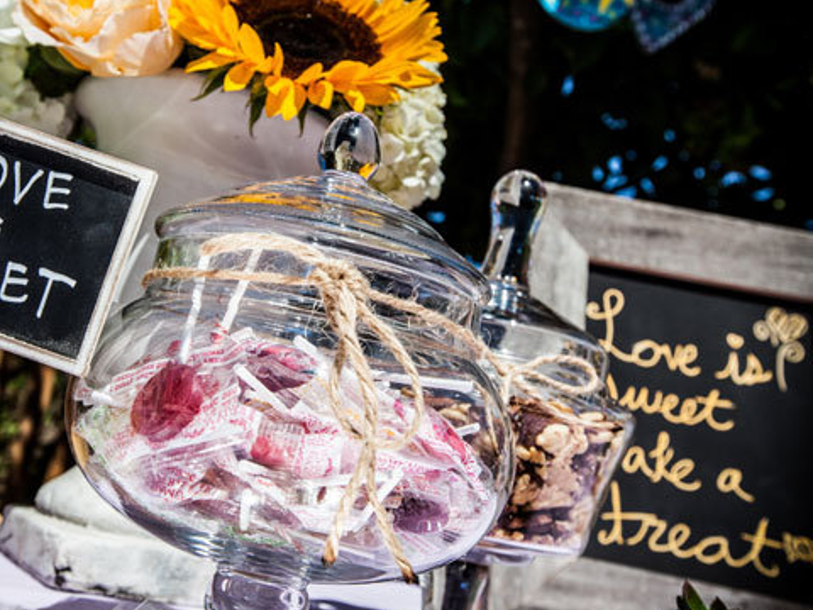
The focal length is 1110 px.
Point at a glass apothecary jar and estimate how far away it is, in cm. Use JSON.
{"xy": [544, 415], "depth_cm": 53.2}
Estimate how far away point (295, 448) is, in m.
0.406
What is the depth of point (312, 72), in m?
0.528
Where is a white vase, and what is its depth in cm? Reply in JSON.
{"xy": [190, 144], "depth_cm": 58.1}
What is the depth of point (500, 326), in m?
0.573
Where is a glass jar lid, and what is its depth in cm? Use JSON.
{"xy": [346, 222], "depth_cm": 45.1}
